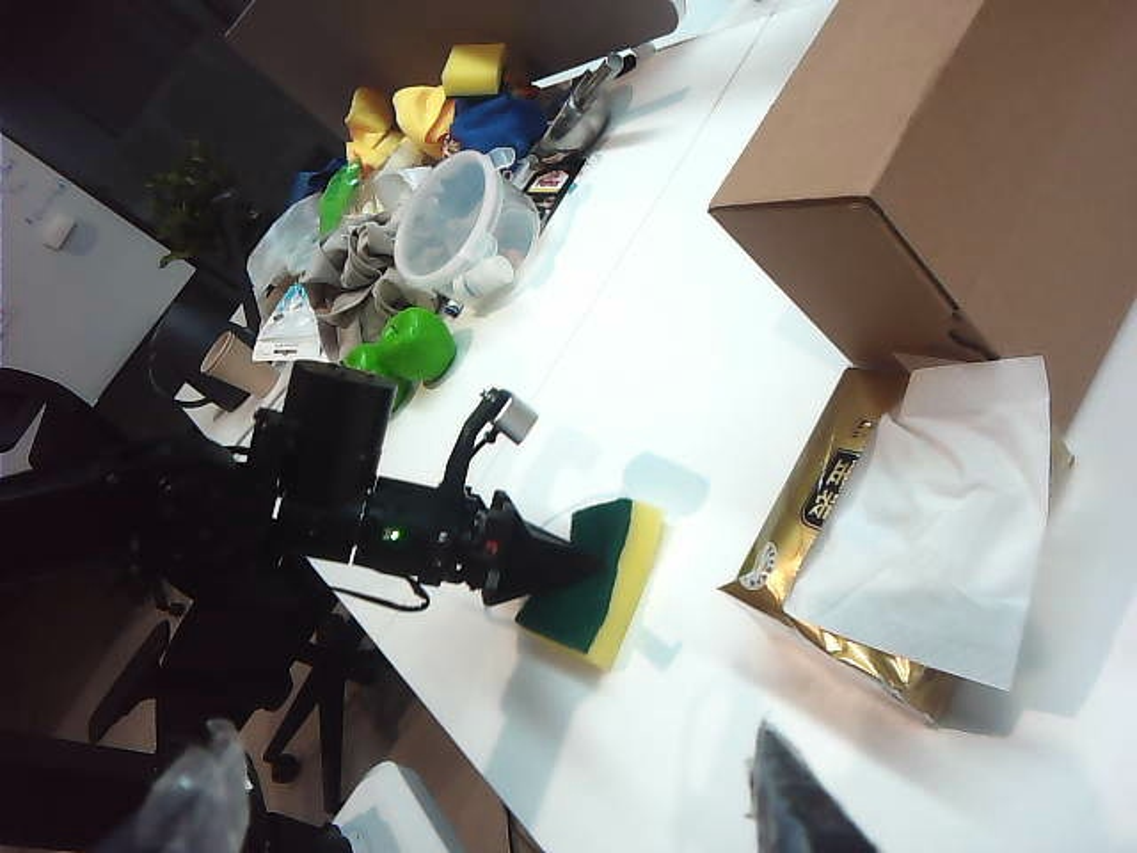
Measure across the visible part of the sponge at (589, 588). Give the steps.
Real span ≈ 10.5 cm
Endpoints: (561, 646), (634, 499)
Apparent span = √((634 - 561)² + (646 - 499)²) = 164 px
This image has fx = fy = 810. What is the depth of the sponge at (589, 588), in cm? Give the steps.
Distance = focal length × real span / apparent span = 810 × 10.5 / 164 = 51.9 cm
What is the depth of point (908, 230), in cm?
29.3
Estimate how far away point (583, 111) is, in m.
0.929
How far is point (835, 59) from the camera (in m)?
0.343
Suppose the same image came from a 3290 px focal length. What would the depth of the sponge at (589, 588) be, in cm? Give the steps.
Distance = focal length × real span / apparent span = 3290 × 10.5 / 164 = 210.6 cm
